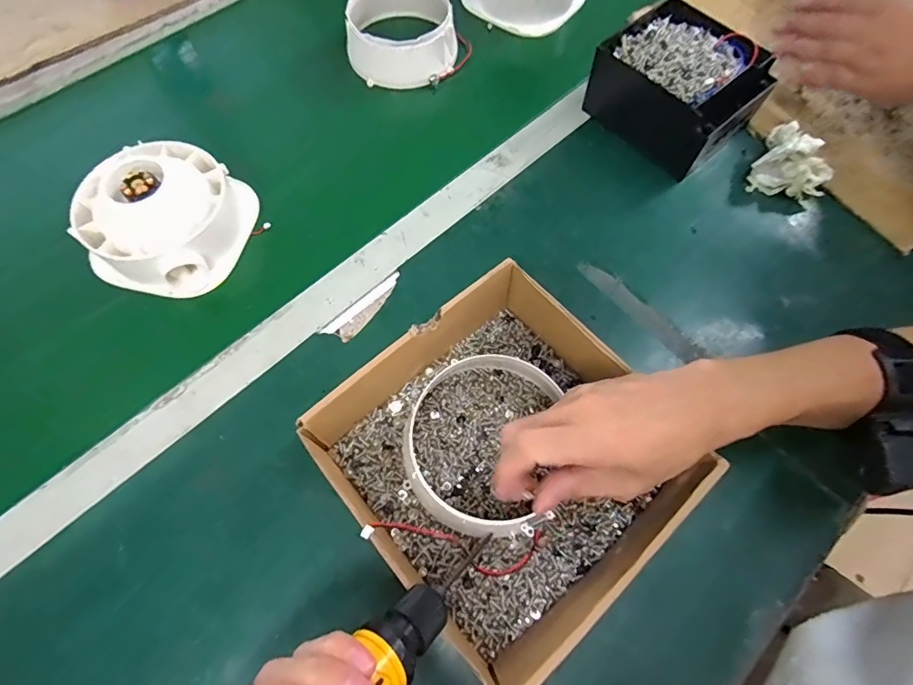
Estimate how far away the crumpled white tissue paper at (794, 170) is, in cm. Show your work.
Endpoints: (797, 122), (762, 193)
True span ≈ 8.0 cm
Apparent span = √((797 − 762)² + (193 − 122)²) = 79 px
Focal length ≈ 470 px
Distance = focal length × true span ÷ apparent span = 470 × 8.0 ÷ 79 = 47.6 cm
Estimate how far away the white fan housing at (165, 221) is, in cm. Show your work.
Endpoints: (69, 216), (259, 216)
True span ≈ 17.0 cm
Apparent span = 259 − 69 = 190 px
Distance = focal length × true span ÷ apparent span = 470 × 17.0 ÷ 190 = 42.1 cm
